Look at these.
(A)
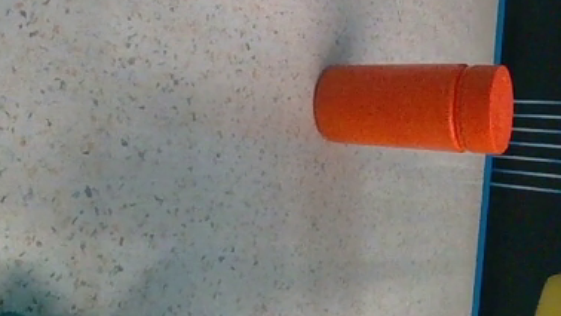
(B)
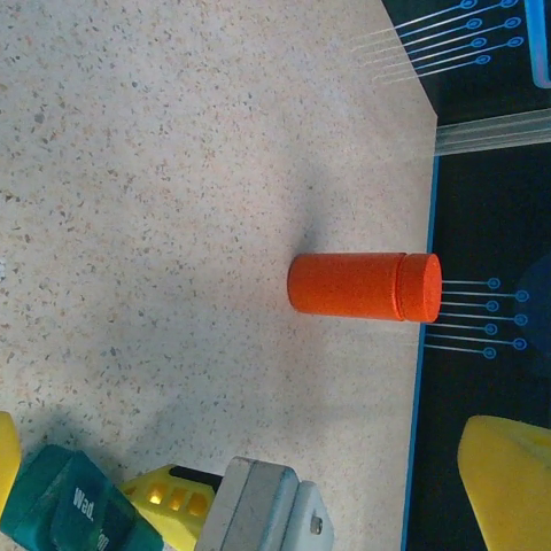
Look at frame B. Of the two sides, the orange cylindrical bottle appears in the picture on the right.
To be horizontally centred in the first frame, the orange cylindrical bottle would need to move left.
